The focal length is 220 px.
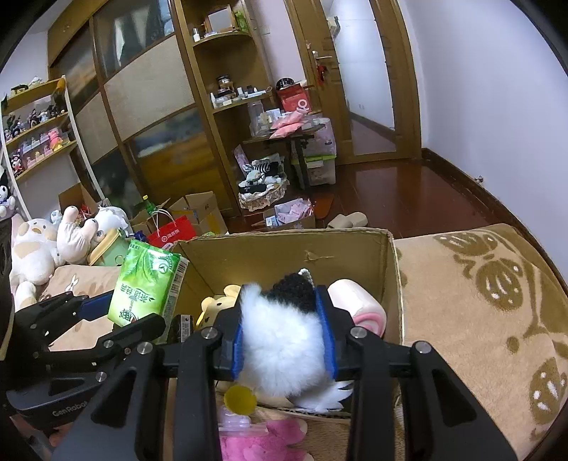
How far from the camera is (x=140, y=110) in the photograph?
0.97 metres

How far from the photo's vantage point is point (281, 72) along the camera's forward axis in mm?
1304

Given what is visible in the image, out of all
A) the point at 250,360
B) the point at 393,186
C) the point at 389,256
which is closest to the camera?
the point at 250,360

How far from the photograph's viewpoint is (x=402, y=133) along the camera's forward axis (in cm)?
151.1

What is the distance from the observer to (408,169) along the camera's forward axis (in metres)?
1.51

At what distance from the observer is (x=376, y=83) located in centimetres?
132.1

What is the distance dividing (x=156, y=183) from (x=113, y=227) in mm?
640

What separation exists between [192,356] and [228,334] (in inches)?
0.75

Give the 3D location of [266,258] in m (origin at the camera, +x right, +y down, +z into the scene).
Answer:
(-0.017, 0.024, 0.228)

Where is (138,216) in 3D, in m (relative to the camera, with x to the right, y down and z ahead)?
(-0.862, -0.116, 1.104)

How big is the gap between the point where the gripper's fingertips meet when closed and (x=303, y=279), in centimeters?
1.9

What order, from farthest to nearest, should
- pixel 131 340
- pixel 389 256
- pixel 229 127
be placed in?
pixel 229 127
pixel 389 256
pixel 131 340

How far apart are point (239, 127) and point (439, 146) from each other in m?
1.54

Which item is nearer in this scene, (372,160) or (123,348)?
(123,348)

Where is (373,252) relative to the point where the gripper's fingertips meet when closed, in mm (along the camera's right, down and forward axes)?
(80, -21, 55)

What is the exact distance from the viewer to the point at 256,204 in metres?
1.17

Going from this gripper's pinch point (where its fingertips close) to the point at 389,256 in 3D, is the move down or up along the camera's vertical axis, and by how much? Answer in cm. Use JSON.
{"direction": "up", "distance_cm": 2.0}

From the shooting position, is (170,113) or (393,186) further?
(393,186)

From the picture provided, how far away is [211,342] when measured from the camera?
71mm

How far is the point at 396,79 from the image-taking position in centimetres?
123.5

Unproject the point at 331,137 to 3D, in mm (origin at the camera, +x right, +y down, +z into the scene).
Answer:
(305, -618, 1264)

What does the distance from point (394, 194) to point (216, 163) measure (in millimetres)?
1123

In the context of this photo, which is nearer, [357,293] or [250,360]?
[250,360]

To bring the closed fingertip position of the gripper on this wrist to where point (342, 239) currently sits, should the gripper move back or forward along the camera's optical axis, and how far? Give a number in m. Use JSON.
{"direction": "forward", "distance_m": 0.059}

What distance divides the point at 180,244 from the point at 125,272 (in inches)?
4.47

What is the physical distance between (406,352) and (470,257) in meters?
0.28

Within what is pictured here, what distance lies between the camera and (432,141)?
4.607ft
